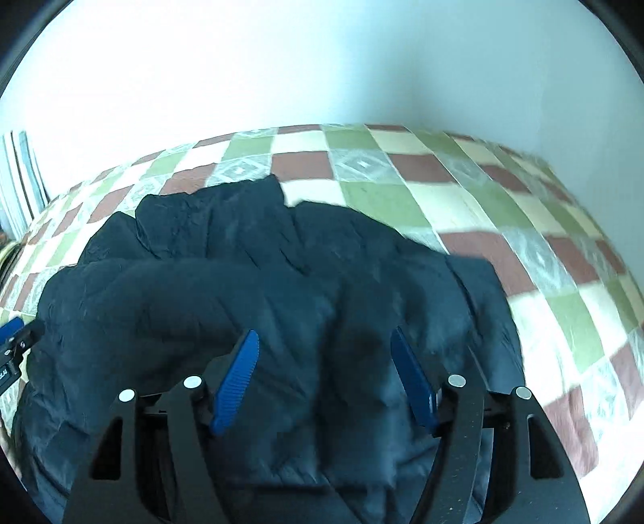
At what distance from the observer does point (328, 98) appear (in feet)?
1.562

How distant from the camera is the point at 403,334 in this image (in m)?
0.103

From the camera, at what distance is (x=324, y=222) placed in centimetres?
23.6

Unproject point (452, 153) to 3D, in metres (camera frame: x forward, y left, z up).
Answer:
(0.418, -0.262, 0.241)

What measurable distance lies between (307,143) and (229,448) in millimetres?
467

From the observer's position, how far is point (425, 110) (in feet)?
1.606

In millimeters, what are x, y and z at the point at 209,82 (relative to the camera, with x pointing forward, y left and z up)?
(415, 278, 451)

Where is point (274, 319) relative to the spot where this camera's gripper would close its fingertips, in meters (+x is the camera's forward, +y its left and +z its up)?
(0.044, 0.037, 0.001)

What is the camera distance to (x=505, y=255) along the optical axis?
236 millimetres

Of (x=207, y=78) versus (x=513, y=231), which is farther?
(x=207, y=78)

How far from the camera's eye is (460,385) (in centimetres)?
6.7

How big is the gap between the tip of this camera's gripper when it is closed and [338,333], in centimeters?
3.8

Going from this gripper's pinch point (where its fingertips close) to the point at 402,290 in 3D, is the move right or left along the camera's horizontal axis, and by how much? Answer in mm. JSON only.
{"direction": "right", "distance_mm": 55}

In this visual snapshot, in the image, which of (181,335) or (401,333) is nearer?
(401,333)

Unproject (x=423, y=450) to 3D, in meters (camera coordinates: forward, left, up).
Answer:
(0.108, -0.058, -0.106)

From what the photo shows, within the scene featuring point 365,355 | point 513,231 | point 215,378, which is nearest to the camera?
point 215,378

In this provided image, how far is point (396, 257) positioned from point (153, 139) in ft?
2.299

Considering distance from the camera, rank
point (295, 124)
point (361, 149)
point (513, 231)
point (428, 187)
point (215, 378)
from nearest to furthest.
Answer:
point (215, 378) → point (513, 231) → point (428, 187) → point (361, 149) → point (295, 124)

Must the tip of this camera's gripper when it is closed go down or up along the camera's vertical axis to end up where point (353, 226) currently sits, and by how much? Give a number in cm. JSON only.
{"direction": "up", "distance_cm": 7.8}

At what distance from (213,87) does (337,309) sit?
59.8 centimetres

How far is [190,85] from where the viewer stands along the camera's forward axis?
40.9 cm

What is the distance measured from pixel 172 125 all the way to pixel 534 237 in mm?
807

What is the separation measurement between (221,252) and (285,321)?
103 millimetres

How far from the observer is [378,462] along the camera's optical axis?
107 mm

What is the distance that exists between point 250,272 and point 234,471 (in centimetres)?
15.0

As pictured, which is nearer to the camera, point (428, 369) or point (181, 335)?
point (428, 369)

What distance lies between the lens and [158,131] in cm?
47.5
